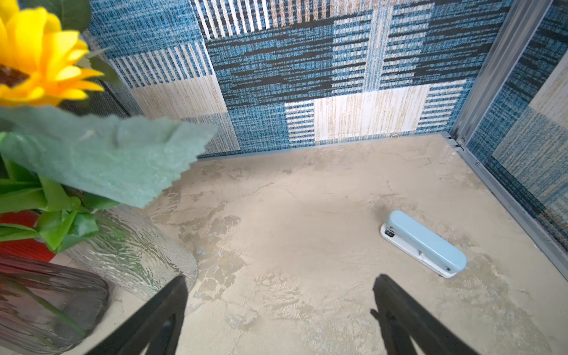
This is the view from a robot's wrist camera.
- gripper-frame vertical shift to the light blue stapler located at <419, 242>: 12 centimetres down
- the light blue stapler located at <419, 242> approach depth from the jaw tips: 15 centimetres
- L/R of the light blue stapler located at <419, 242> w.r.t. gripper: Right
